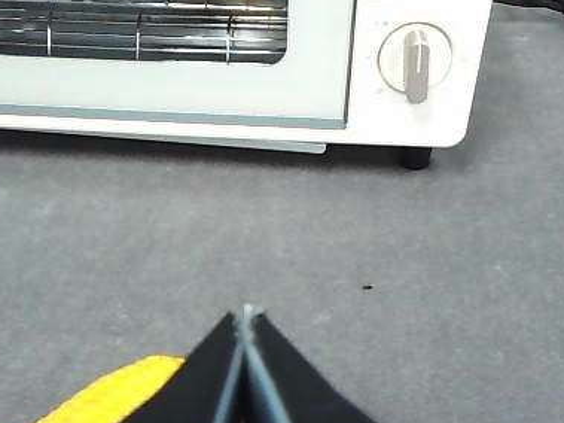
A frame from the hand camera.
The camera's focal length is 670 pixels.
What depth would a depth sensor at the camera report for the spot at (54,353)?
approx. 10.9 inches

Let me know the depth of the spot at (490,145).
approx. 17.0 inches

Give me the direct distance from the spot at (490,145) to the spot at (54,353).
approx. 11.5 inches

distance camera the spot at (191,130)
approx. 14.8 inches

